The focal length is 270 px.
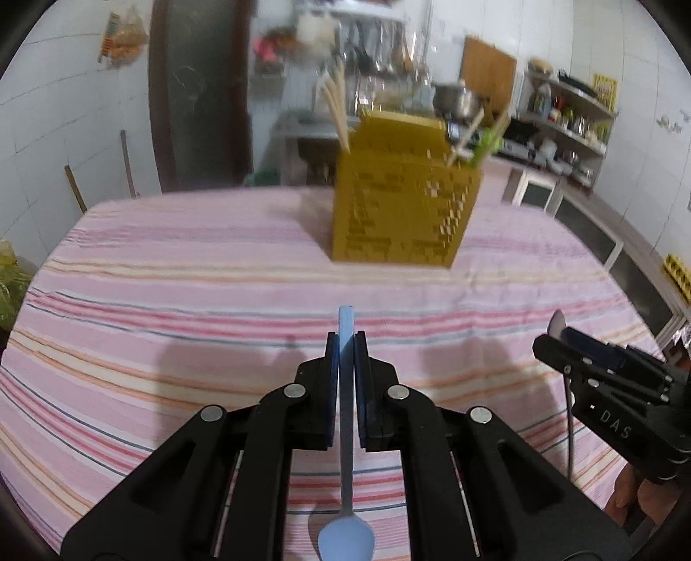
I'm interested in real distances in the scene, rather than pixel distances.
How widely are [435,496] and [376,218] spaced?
0.255 metres

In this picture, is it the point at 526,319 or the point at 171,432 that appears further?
the point at 526,319

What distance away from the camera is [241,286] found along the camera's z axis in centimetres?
25.5

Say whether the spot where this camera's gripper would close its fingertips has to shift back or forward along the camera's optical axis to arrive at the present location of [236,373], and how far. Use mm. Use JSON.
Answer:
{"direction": "forward", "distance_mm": 56}

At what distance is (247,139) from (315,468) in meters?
1.599

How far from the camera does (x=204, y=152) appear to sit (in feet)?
4.361

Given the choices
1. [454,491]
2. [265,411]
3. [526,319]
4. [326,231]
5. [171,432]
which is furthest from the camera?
[326,231]

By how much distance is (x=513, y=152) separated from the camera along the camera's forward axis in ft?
3.431

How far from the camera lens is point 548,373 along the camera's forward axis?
201 millimetres

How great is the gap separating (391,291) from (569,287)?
0.306 meters

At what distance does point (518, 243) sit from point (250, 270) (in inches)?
16.07

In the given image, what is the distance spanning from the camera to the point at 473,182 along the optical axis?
0.802 feet

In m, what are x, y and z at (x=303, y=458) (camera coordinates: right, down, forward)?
(-0.028, 0.122, 0.145)

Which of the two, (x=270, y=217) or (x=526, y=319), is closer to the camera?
(x=526, y=319)

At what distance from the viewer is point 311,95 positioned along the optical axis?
1209 mm

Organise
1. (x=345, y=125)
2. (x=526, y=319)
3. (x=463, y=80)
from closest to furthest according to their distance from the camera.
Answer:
(x=345, y=125)
(x=526, y=319)
(x=463, y=80)

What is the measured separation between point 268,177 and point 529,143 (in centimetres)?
156.1

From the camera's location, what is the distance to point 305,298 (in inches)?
9.96

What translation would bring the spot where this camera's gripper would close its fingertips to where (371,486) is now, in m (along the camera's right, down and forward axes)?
(0.017, 0.103, 0.002)

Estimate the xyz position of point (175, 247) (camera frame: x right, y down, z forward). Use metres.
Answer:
(-0.215, -0.035, 0.287)

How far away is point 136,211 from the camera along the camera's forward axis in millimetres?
340

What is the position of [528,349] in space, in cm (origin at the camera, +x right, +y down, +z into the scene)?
(19.2, 7.8, 22.4)

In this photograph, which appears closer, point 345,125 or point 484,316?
point 345,125

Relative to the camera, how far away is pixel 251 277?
0.266 m

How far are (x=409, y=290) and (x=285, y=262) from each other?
0.138 meters

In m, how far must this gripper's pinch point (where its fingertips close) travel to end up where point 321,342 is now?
0.092

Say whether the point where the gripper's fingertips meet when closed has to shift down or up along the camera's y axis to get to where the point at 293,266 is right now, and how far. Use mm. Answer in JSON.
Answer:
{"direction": "up", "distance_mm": 44}
